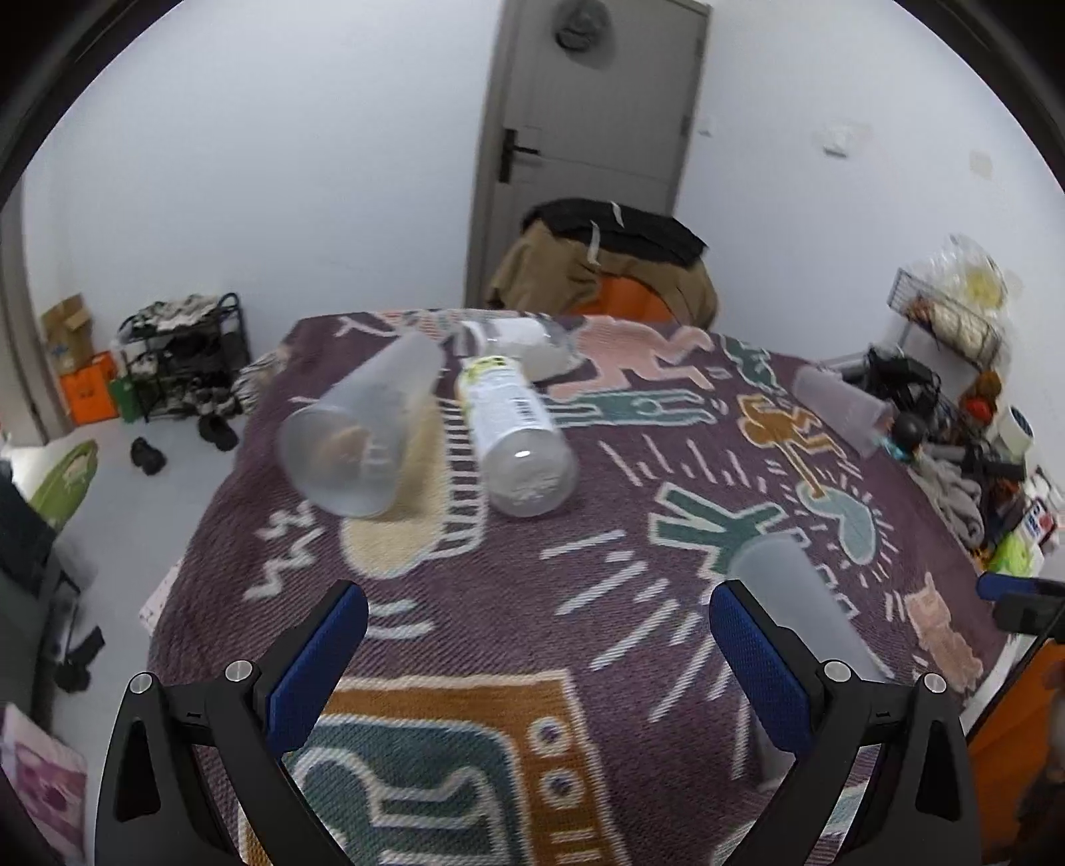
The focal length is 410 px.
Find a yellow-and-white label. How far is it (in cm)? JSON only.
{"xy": [513, 433], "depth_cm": 26.3}
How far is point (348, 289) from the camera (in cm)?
148.5
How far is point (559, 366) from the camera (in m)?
0.426
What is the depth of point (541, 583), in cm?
24.8
